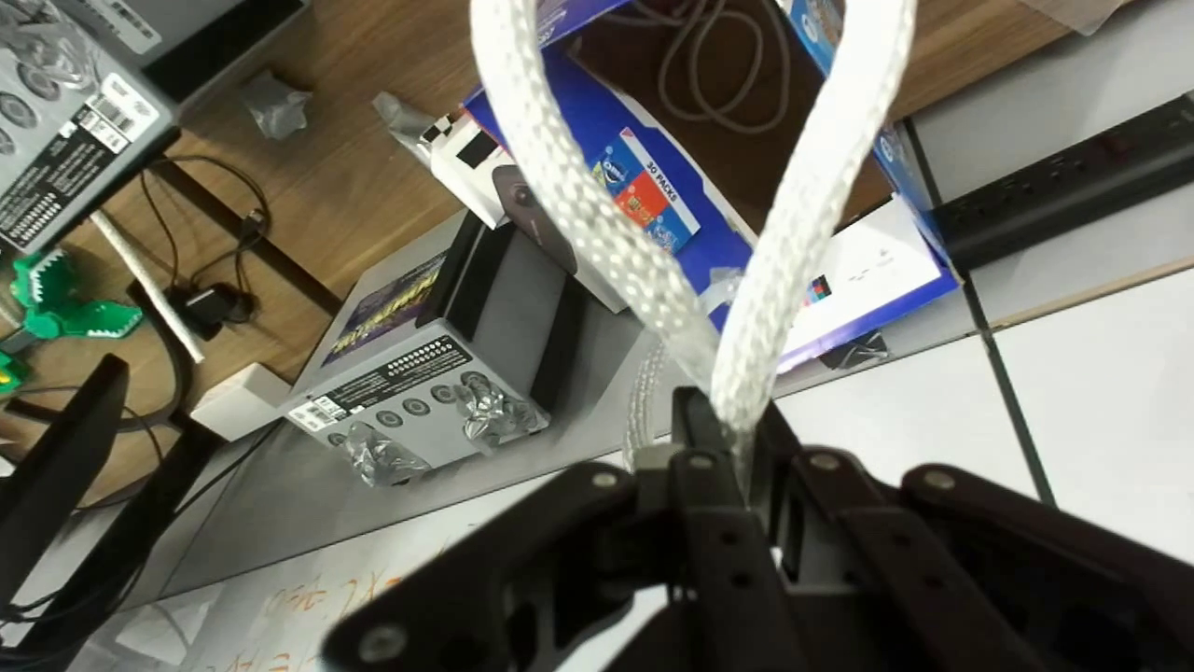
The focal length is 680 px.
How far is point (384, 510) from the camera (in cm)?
73.2
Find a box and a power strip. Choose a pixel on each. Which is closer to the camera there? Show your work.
Box: at (453, 329), depth ≈ 52.9 cm
Power strip: at (1130, 164), depth ≈ 39.6 cm
Depths: 39.6 < 52.9
Closer: power strip
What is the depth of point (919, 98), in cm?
55.1
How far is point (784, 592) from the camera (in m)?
0.087
